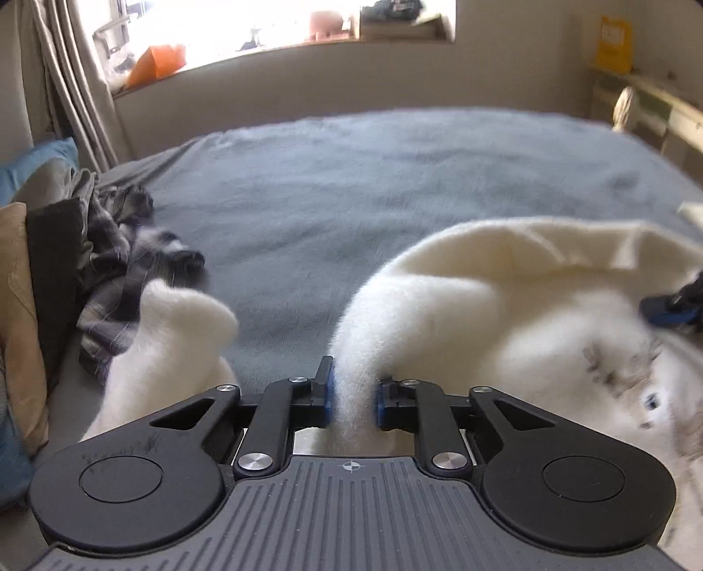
Input: What's the range from the camera to the grey-blue bedspread at (374, 185)?
1. 14.5 in
2. 21.1 in
3. 9.9 in
4. 6.8 in
Output: 1
Input: point (635, 297) further than 5 in from cam
1. No
2. Yes
Output: 2
Input: More than 10 in between the camera and the fluffy cream fleece garment at (505, 316)?
1. Yes
2. No
Output: 2
Input: Depth check: is point (108, 145) in front of point (357, 212) from the camera's point of view?
1. No
2. Yes
Output: 1
